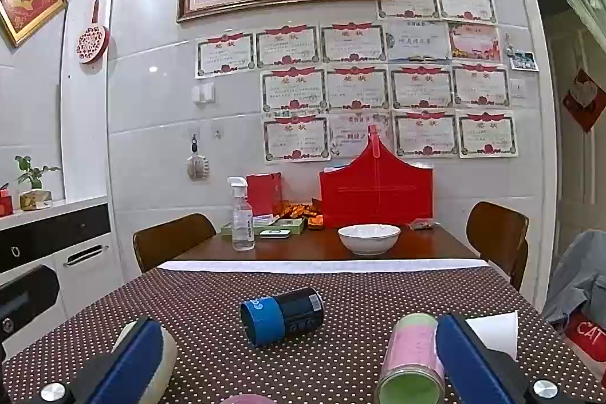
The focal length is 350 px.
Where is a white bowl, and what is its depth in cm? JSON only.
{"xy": [362, 238], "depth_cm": 89.9}
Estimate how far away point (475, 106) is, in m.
1.329
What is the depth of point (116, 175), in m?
1.630
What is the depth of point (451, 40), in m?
1.291
